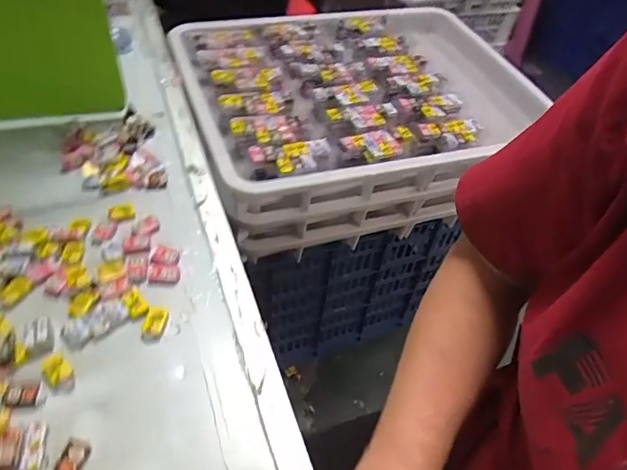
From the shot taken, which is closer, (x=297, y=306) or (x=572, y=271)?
(x=572, y=271)

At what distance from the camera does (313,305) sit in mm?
974

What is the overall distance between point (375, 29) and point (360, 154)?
458mm

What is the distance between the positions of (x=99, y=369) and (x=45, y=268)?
12.5cm

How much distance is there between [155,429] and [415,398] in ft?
0.638

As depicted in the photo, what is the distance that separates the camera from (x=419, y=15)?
45.93 inches

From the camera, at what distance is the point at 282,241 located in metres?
0.733

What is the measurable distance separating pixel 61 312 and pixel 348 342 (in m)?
0.848

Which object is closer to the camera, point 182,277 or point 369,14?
point 182,277

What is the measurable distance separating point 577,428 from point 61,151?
0.605 m

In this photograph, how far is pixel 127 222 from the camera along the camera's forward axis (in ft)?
1.611

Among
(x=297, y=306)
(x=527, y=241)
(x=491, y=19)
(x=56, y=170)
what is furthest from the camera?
(x=491, y=19)

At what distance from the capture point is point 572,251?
0.849 feet

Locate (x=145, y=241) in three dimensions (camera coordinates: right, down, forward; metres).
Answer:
(-0.170, 0.007, 0.473)

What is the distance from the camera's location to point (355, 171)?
2.204 feet

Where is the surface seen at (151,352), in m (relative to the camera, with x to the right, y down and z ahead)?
(-0.138, 0.100, 0.398)

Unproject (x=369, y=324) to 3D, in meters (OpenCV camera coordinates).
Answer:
(0.141, 0.225, 1.173)

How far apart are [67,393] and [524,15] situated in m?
2.483

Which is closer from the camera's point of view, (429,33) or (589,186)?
(589,186)

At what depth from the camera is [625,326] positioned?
8.72 inches

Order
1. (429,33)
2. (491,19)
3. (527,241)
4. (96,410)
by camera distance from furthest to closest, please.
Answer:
(491,19) → (429,33) → (96,410) → (527,241)

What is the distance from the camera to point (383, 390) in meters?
1.098

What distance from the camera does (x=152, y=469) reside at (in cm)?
33.8
